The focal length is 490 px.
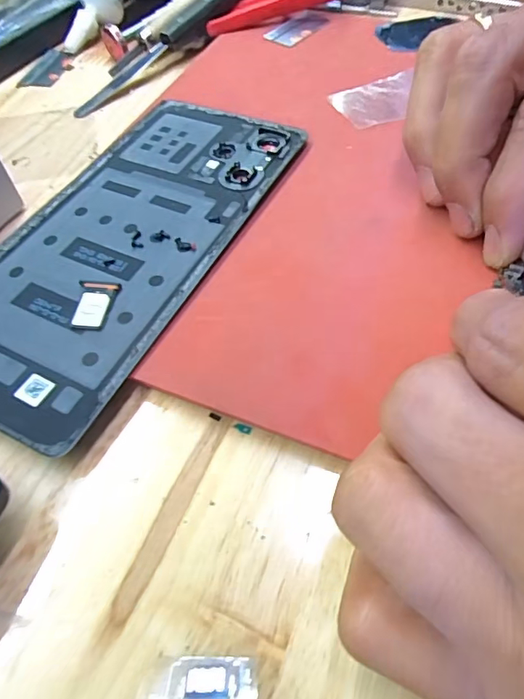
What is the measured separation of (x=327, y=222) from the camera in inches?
6.91

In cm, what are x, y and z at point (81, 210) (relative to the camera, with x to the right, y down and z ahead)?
(-6.8, -5.2, 18.2)

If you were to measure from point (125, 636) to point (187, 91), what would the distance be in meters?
0.22

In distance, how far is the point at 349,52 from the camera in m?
0.25

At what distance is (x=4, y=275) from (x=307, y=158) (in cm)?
12.2

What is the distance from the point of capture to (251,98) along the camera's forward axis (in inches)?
8.85

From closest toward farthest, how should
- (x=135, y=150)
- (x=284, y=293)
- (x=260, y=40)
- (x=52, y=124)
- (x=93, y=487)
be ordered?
(x=93, y=487) < (x=284, y=293) < (x=135, y=150) < (x=52, y=124) < (x=260, y=40)

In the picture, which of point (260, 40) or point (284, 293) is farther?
point (260, 40)

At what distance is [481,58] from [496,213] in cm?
4.3

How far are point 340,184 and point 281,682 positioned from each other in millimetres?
162

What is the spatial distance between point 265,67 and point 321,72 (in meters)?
0.03

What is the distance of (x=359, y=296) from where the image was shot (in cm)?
15.6

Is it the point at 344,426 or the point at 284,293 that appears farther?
the point at 284,293

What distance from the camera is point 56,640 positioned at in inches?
4.29

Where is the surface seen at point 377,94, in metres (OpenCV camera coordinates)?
(0.053, -0.117, 0.223)

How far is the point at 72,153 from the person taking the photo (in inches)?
8.64

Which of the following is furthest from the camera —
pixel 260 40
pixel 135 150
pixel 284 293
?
pixel 260 40

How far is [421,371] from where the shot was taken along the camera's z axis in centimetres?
9.4

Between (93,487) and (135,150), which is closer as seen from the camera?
(93,487)

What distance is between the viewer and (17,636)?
109 millimetres

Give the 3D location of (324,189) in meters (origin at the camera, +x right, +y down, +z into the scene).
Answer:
(0.024, -0.061, 0.187)

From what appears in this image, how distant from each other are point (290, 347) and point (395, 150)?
108mm

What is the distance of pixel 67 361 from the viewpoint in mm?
143
